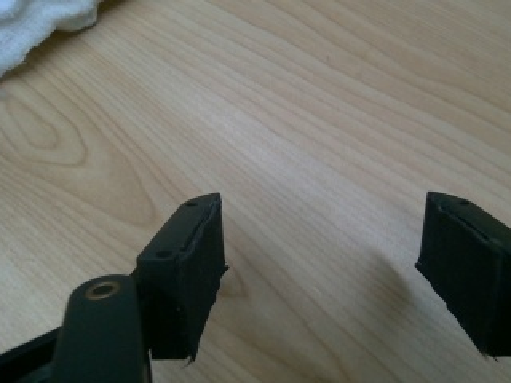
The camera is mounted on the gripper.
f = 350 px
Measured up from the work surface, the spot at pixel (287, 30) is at 0.0 cm.
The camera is 11.2 cm above the work surface.
